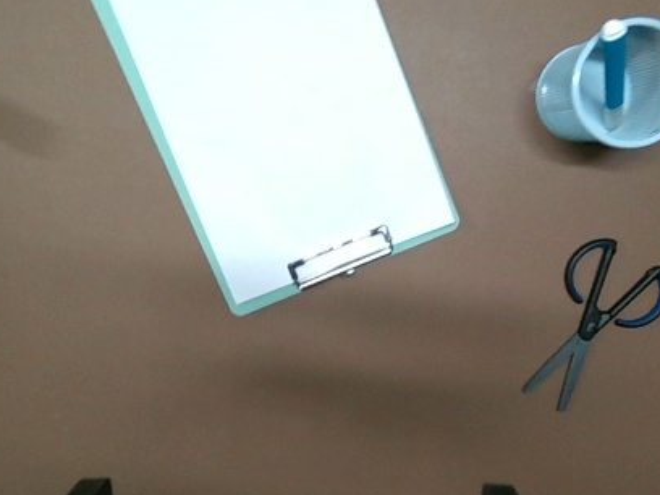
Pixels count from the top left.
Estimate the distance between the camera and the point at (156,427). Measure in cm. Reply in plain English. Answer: Maybe 59.2 cm.
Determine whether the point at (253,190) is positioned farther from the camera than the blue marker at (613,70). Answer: Yes.
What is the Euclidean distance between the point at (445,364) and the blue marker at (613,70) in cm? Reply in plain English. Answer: Best guess: 28.4 cm.
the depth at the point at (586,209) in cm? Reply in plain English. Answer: It's about 55.1 cm away.
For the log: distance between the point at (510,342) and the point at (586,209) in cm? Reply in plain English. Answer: My estimate is 13.7 cm.
